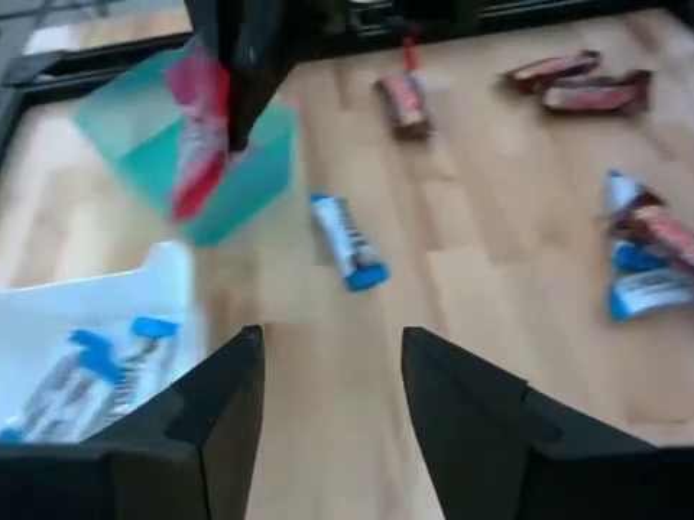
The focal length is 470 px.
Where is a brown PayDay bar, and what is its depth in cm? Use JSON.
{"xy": [597, 94], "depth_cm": 41.2}
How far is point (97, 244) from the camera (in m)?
0.415
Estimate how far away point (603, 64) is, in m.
0.466
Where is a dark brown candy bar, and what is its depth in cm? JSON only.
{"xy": [529, 78], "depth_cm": 44.2}
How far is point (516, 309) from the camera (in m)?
0.328
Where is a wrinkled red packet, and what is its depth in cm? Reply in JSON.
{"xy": [195, 77], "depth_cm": 20.1}
